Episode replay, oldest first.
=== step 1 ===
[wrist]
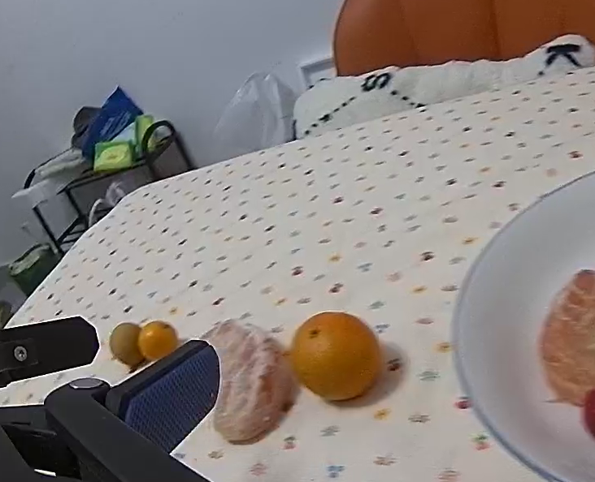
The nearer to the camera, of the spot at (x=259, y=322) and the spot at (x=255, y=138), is the spot at (x=259, y=322).
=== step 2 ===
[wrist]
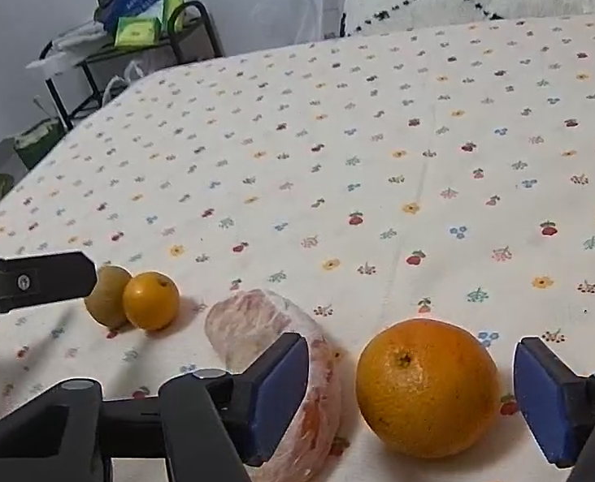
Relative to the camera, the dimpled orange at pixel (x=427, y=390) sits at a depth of 157 millimetres.
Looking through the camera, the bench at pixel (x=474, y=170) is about 280 millimetres away.
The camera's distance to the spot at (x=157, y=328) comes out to 256 millimetres.
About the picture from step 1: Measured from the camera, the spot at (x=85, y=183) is 2127 millimetres away.
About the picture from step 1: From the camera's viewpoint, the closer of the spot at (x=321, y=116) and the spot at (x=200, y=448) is the spot at (x=200, y=448).
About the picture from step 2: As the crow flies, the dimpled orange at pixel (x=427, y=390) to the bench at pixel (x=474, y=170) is 152 millimetres.
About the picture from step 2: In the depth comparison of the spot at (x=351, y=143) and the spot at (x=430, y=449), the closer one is the spot at (x=430, y=449).
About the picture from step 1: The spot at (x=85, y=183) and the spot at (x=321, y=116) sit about 1499 millimetres from each other.
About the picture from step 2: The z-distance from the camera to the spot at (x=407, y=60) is 404 millimetres.
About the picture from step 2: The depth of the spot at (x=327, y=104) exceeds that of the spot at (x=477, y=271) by 154 millimetres.
